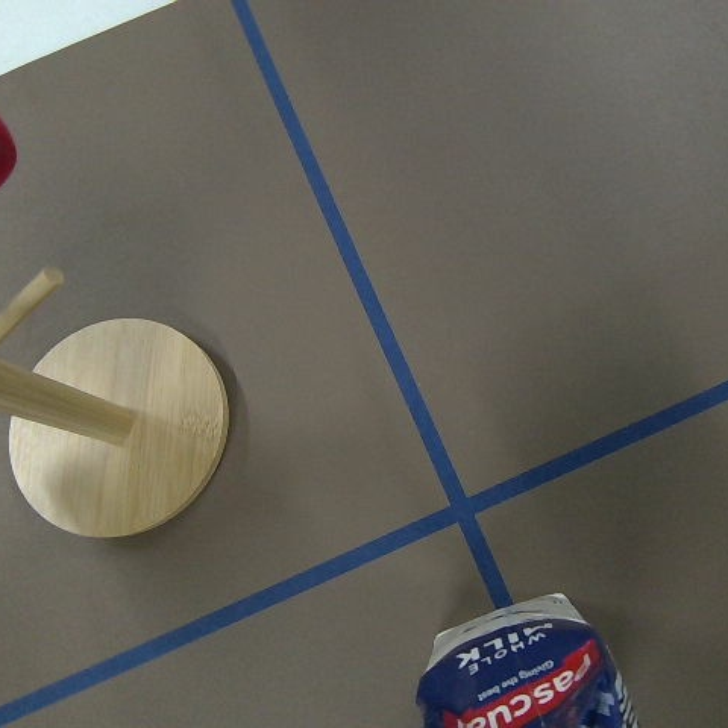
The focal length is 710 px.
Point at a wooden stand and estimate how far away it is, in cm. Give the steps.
Position in the image: (119, 428)
Edges: (16, 476), (178, 332)
Apparent size = sqrt((178 - 16)**2 + (476 - 332)**2) = 217 px
Physical size ~ 12.3 cm
Depth = focal length * physical size / apparent size = 710 * 12.3 / 217 = 40.2 cm
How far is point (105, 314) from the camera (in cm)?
43.8
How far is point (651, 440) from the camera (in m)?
0.395
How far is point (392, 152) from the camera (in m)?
0.451
